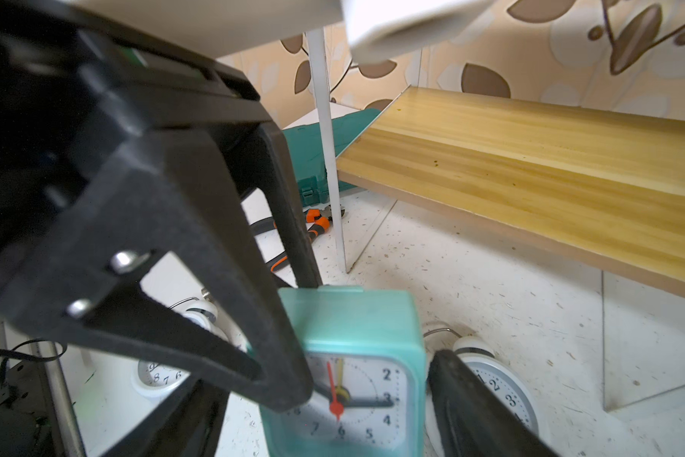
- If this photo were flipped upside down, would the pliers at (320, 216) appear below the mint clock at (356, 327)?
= yes
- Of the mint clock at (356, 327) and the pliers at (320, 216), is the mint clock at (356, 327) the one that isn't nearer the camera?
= no
